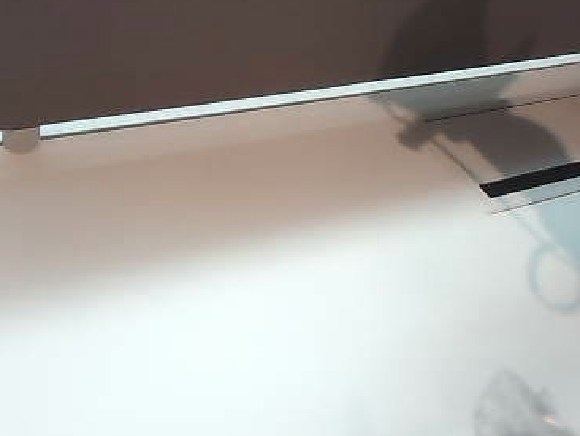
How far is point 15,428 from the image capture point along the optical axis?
0.355m

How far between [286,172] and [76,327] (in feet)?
0.634

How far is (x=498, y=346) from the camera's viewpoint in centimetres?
46.1

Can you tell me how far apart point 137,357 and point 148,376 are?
0.013 metres

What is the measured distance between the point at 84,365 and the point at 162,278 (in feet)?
0.235

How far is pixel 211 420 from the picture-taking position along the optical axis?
1.252 ft

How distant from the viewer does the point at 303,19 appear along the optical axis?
49.4 cm

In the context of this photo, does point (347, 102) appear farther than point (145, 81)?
Yes

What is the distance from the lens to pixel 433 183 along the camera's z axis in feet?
1.824

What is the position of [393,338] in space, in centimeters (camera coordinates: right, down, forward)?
(6.3, 7.3, 44.5)

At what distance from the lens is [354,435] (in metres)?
0.396

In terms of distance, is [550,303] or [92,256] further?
[550,303]

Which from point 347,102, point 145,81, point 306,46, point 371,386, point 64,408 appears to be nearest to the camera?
point 64,408

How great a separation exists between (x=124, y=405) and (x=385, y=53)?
33.4cm

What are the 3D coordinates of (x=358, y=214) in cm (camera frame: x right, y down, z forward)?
(4.9, -0.2, 51.2)

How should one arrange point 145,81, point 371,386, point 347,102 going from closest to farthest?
1. point 371,386
2. point 145,81
3. point 347,102

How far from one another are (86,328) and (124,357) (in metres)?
0.027

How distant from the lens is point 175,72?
47.8cm

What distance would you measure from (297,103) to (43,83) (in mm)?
216

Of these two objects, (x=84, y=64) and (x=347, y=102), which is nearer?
(x=84, y=64)

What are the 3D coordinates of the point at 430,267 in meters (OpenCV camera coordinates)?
(0.096, 0.033, 0.494)

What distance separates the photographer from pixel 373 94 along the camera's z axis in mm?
619

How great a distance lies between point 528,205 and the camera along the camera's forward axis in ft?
1.851
